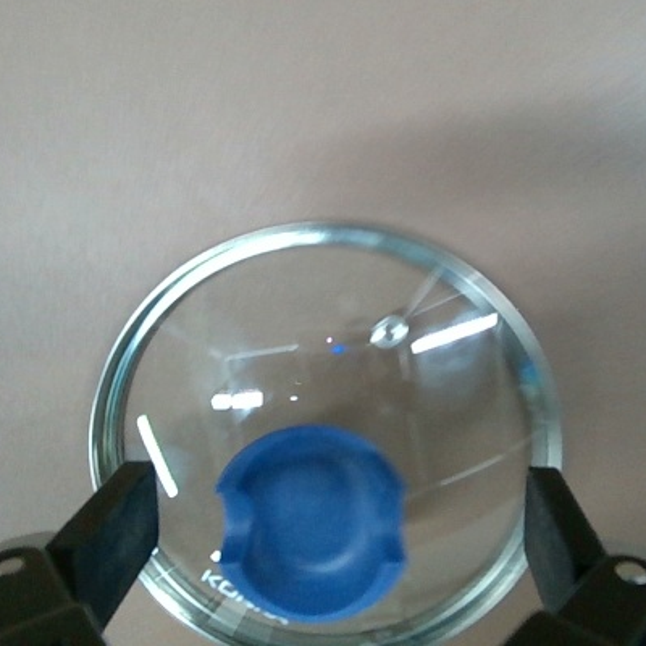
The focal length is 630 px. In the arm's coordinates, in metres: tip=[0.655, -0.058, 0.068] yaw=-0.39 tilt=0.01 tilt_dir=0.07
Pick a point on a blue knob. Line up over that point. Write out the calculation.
Blue knob: pixel (314, 519)
Spot straight below the gripper: (344, 478)
Gap right in the picture ≈ -0.009 m
Gap up in the picture ≈ -0.012 m
Picture right, in the arm's axes = (cos(yaw), sin(yaw)) = (cos(-0.39), sin(-0.39)) = (0.925, -0.380)
Picture up, in the arm's axes = (-sin(yaw), cos(yaw)) = (0.380, 0.925)
Move = gap right × picture right + gap up × picture up = -0.009 × (0.925, -0.380) + (-0.012) × (0.380, 0.925) = (-0.013, -0.008) m
New position = tip + move = (0.655, -0.058) + (-0.013, -0.008) = (0.642, -0.066) m
Length of the move = √((-0.013)² + (-0.008)²) = 0.015 m
Lined up to begin with (within 0.02 m)? 0.015 < 0.02, so yes
